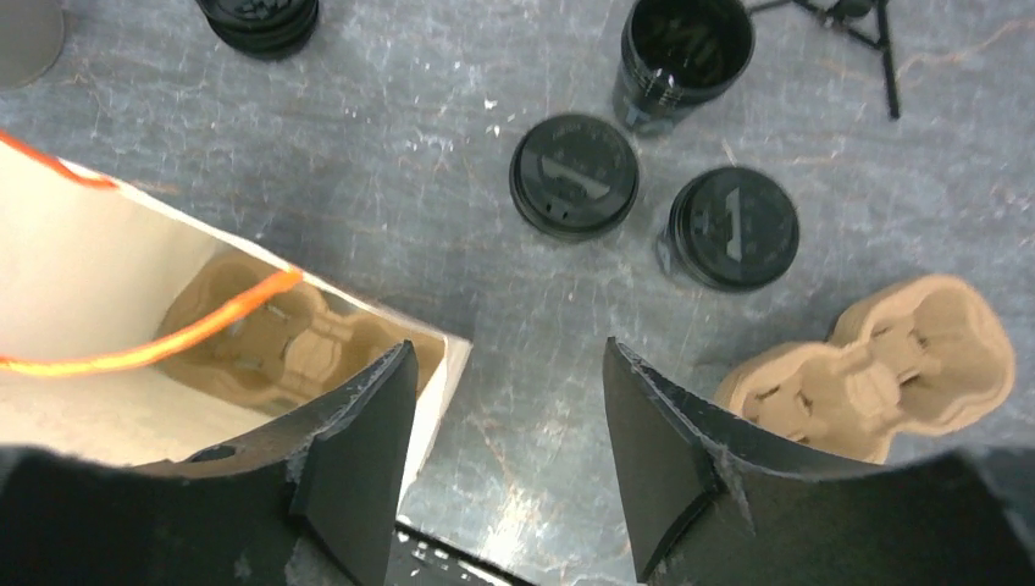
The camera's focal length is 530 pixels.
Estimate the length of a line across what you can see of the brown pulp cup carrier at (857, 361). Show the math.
Physical span ≈ 8.9 cm
Edges: (838, 321), (893, 435)
Apparent span = sqrt((893 - 838)^2 + (435 - 321)^2) = 127 px
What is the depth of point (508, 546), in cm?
42.7
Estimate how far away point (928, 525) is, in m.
0.038
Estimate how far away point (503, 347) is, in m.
0.443
